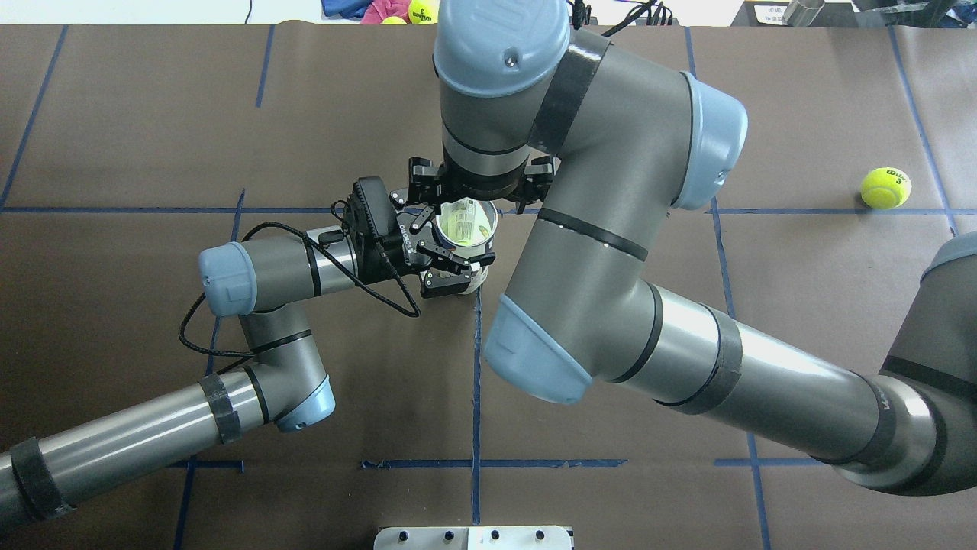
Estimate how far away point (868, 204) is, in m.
0.90
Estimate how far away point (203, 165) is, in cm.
92.8
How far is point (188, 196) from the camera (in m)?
0.90
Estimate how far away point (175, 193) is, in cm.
90.2
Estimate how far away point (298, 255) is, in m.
0.57
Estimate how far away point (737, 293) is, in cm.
85.0
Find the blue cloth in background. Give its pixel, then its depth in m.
(331, 9), 1.175 m
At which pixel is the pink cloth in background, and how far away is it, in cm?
(379, 10), 115.8 cm
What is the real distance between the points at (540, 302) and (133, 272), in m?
0.80
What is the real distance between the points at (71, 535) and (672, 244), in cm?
96.3
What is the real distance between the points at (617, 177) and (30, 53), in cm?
121.5
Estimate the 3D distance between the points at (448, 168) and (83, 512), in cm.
71.6
